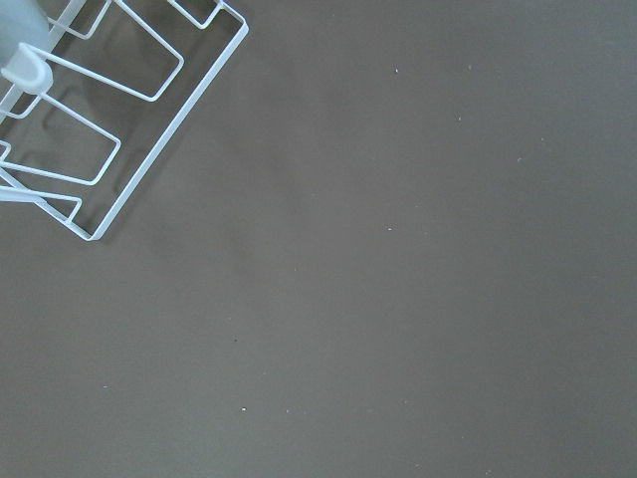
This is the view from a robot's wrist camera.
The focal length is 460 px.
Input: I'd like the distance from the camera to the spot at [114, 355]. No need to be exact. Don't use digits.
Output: Four hundred eleven millimetres
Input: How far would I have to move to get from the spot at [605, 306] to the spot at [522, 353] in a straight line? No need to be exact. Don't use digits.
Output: Eighty-one millimetres
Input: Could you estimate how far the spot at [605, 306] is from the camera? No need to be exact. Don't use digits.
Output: Three hundred ninety-three millimetres
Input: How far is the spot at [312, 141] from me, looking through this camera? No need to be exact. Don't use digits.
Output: Three hundred ninety-four millimetres
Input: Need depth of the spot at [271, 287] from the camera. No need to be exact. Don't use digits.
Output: Four hundred two millimetres
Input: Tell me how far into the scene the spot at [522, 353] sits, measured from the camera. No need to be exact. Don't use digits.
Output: Three hundred ninety-eight millimetres
